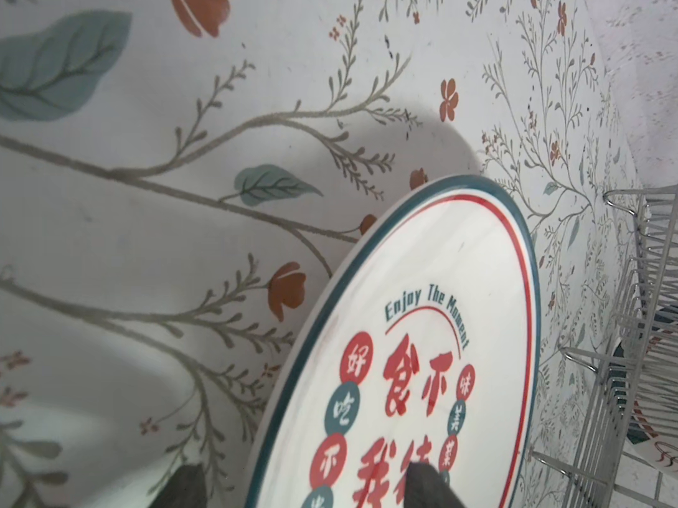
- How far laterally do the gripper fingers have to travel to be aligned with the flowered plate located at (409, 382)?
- 4.4 centimeters to the right
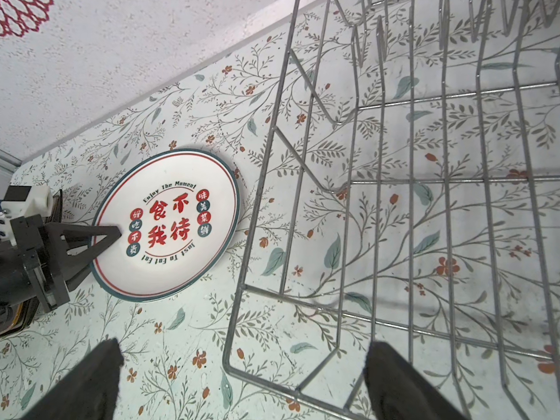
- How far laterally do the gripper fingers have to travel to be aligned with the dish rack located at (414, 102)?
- 17.9 centimeters to the right
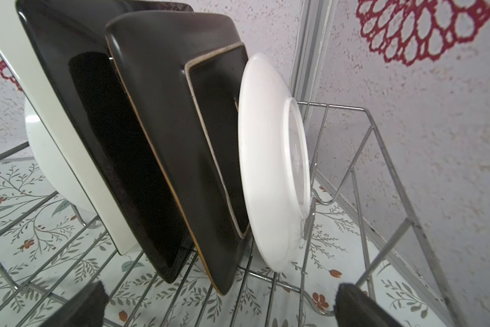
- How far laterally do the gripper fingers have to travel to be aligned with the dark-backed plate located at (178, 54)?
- 2.5 centimeters to the left
